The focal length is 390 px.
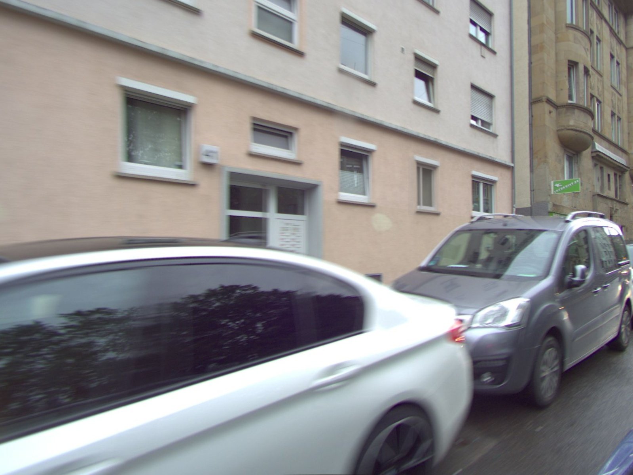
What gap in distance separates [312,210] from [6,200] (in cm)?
484

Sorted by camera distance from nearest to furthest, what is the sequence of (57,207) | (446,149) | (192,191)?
(57,207) → (192,191) → (446,149)

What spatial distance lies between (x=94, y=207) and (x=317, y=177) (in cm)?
397

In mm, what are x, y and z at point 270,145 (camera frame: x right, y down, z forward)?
(-862, -1660, 7409)

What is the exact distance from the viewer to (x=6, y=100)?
4.93 metres

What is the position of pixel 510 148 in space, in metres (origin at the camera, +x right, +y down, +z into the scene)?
(6.76, -2.97, 13.39)

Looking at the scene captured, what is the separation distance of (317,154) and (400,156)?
8.70ft

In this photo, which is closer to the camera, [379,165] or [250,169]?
[250,169]

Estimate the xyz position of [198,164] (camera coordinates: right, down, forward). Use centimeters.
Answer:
(-191, -114, 642)

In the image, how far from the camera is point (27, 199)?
5.04 m

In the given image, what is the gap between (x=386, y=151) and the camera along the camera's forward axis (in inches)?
365

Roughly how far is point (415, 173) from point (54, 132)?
25.4ft

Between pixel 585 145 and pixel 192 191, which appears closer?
pixel 192 191

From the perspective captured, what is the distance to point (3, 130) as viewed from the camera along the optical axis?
4.89 metres

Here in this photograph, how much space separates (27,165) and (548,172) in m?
16.7

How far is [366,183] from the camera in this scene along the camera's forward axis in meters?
9.02

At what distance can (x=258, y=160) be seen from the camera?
281 inches

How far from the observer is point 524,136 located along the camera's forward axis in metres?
16.1

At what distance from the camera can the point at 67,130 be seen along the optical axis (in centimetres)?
532

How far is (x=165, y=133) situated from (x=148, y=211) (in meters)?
1.35

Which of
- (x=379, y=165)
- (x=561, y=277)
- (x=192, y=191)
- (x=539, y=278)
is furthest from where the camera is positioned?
(x=379, y=165)

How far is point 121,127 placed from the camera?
6274 millimetres

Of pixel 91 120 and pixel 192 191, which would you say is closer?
pixel 91 120
